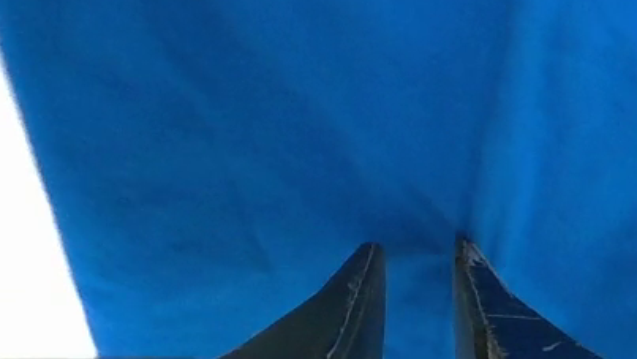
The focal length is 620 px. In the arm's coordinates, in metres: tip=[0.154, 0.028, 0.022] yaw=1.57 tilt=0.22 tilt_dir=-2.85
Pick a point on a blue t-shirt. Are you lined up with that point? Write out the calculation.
Blue t-shirt: at (588, 37)
Spot straight below the gripper: (416, 259)
Offset right in the picture ≈ 0.033 m
Offset up in the picture ≈ 0.057 m
Picture right, in the arm's axes = (cos(yaw), sin(yaw)) = (cos(1.57), sin(1.57)) = (0.001, 1.000)
Picture up, in the arm's axes = (-sin(yaw), cos(yaw)) = (-1.000, 0.001)
Move = offset right × picture right + offset up × picture up = 0.033 × (0.001, 1.000) + 0.057 × (-1.000, 0.001) = (-0.057, 0.033) m
Goal = tip + move = (0.154, 0.028) + (-0.057, 0.033) = (0.097, 0.061) m
Distance to move = √((-0.057)² + 0.033²) = 0.066 m
Lined up (within 0.02 m)? 0.066 ≥ 0.02, so no
